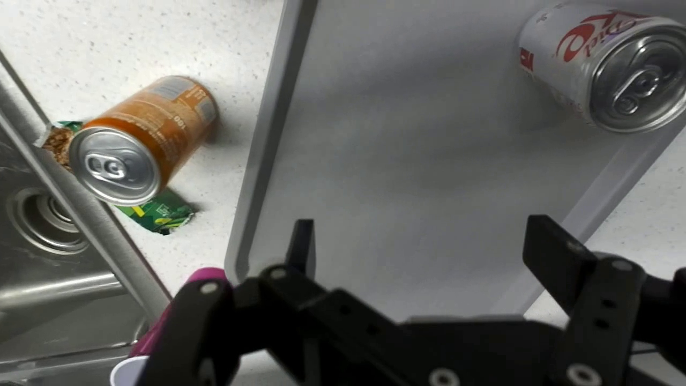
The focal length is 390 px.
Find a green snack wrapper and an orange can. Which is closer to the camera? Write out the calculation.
Green snack wrapper: pixel (163, 212), depth ≈ 34.2 cm
Orange can: pixel (156, 131), depth ≈ 23.4 cm
Comparison: 23.4 < 34.2
Answer: orange can
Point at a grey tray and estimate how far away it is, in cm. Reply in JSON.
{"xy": [396, 156], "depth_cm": 33.6}
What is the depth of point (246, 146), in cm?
33.6
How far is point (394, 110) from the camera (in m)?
0.315
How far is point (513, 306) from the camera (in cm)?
42.2
